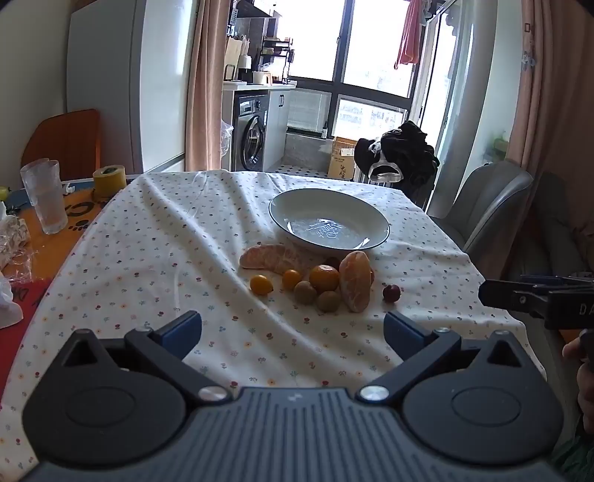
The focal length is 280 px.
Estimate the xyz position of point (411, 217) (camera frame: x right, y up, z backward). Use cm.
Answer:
(26.6, 6.8, -58.7)

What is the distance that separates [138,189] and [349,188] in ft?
1.658

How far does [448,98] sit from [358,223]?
147.7 centimetres

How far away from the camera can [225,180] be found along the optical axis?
615 mm

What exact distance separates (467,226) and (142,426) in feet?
4.788

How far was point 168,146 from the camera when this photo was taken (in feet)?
3.670

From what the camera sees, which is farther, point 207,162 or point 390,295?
point 207,162

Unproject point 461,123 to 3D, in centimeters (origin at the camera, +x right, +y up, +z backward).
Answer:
(86.6, 64.3, -113.3)

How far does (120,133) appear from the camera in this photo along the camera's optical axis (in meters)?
0.898

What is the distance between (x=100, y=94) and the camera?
812mm

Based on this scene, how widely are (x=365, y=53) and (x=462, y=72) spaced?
4.810ft

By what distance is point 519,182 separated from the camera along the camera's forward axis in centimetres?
81.5

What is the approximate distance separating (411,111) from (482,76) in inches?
63.55

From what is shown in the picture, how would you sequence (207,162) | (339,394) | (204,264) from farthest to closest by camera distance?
(207,162), (204,264), (339,394)

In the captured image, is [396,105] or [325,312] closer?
[325,312]

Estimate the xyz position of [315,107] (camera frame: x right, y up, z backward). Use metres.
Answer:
(0.236, 1.542, -2.770)

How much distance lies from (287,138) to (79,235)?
2789mm

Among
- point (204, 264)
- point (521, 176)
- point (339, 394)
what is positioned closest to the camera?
point (339, 394)

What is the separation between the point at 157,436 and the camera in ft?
0.135

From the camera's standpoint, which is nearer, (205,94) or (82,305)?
(82,305)

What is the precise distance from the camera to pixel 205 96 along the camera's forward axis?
3.816 ft

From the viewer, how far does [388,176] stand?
1.326m

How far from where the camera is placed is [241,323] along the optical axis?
0.300 m
